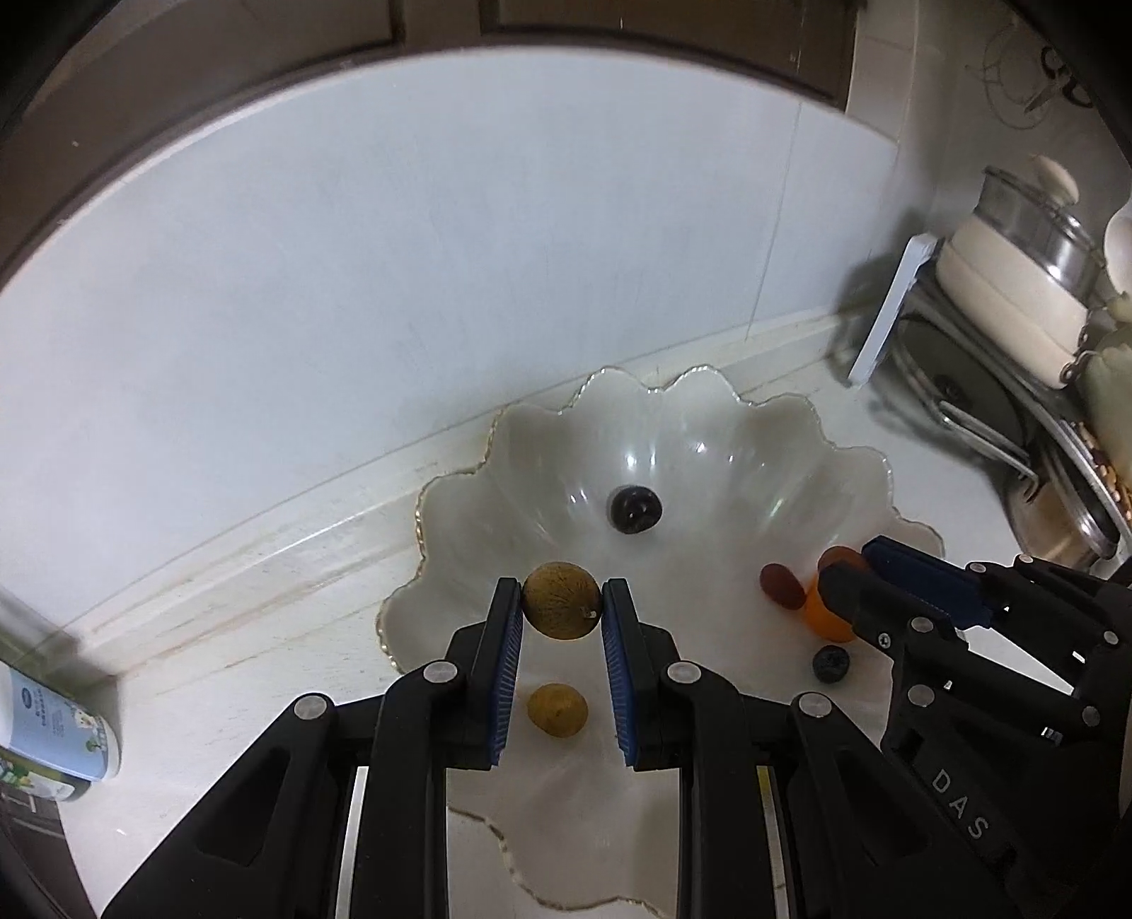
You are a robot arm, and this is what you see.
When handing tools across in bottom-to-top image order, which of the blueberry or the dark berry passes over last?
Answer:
The dark berry.
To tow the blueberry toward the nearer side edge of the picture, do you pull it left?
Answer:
No.
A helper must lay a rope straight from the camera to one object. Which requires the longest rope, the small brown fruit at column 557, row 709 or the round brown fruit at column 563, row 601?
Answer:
The small brown fruit.
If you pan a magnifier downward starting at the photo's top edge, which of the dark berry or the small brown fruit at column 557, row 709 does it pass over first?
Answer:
The dark berry.
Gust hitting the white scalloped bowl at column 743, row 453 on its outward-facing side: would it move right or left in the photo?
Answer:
Left.
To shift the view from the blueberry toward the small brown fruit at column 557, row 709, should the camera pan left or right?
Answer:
Left.
